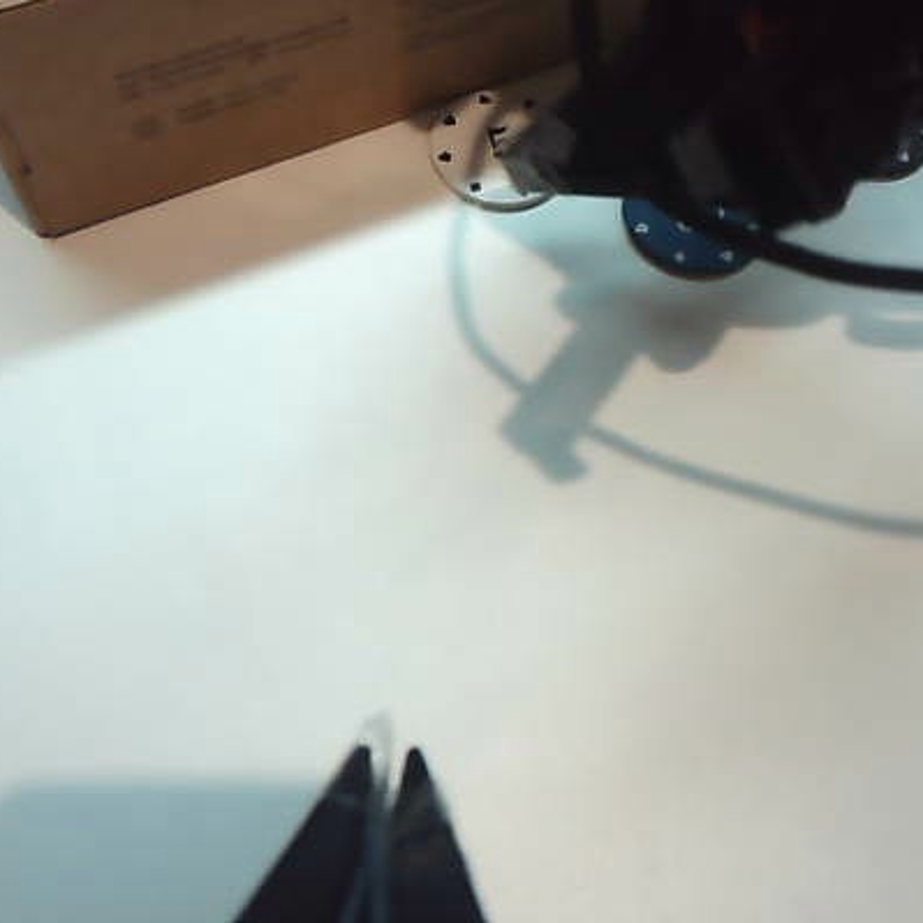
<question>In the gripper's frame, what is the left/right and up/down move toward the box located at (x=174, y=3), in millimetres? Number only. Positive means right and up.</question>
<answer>[-56, 40]</answer>
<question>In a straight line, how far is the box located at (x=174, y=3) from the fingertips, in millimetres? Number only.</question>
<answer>176</answer>
